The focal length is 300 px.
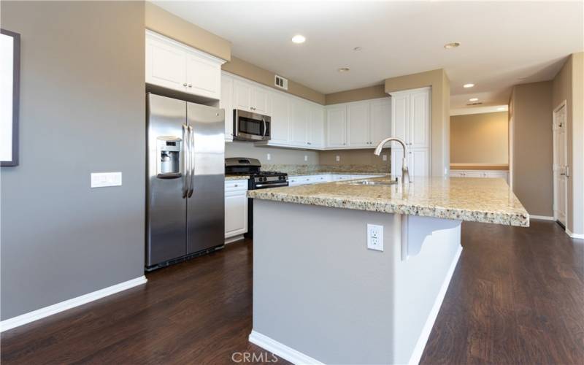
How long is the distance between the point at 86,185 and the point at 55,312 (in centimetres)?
89

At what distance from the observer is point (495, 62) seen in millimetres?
4258

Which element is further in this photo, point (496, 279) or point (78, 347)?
point (496, 279)

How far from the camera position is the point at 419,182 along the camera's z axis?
2.29 meters

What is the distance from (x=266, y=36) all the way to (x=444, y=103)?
9.84 ft

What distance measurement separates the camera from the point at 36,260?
197 cm

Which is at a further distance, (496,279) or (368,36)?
(368,36)

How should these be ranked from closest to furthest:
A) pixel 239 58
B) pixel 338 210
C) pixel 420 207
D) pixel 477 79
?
pixel 420 207, pixel 338 210, pixel 239 58, pixel 477 79

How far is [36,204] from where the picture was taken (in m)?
1.96

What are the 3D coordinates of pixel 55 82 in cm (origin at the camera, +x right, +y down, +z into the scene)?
(-161, -68, 203)

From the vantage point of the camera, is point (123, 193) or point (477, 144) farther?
point (477, 144)

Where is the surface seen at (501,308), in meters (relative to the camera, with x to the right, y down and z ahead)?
(1.49, 0.89, 2.11)

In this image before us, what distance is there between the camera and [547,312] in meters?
2.04

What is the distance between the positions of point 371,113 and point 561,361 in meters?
4.64

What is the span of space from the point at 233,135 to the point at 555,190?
18.4 feet

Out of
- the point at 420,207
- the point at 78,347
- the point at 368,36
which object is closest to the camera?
the point at 420,207

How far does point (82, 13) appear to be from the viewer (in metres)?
2.15

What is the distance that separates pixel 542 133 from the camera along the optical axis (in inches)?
213

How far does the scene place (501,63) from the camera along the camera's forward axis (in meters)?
4.33

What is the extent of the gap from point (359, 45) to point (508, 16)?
151 cm

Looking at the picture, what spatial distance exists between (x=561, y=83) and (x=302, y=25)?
427cm

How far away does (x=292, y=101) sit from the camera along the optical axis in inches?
209

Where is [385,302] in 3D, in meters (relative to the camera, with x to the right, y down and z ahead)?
(0.39, 0.50, 1.24)
